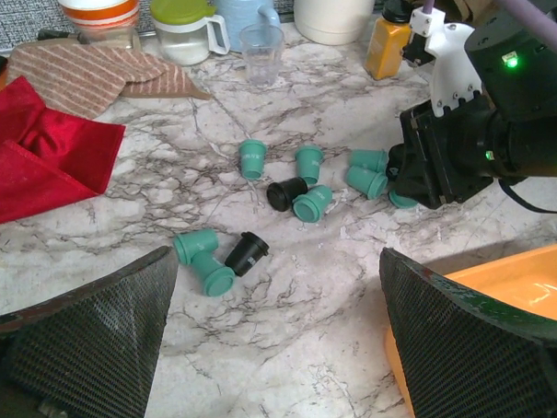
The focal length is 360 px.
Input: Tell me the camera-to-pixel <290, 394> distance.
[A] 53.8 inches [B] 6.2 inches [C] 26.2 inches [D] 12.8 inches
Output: [D]
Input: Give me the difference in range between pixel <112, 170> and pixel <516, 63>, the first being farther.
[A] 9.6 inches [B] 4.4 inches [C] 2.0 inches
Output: [A]
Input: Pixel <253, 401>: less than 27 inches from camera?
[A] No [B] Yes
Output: [B]
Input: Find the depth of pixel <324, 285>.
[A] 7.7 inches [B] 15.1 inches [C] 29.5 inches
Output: [B]
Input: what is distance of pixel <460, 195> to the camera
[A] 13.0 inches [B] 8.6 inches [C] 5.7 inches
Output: [A]
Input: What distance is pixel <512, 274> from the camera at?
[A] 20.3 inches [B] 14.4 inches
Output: [B]
